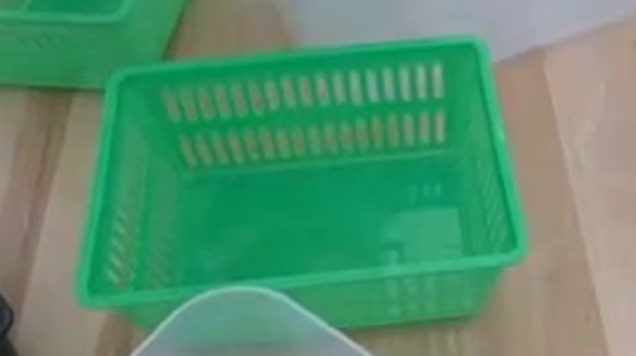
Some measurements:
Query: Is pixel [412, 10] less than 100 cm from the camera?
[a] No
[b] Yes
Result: b
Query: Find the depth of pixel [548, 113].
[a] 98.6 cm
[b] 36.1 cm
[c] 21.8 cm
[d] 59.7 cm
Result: b
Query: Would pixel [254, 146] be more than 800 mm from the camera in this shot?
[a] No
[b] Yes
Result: a
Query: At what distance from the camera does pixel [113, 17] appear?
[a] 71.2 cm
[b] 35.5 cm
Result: b
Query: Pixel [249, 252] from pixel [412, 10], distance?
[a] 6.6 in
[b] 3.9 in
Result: a
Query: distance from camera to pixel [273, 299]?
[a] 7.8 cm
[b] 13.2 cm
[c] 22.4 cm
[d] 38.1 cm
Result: c
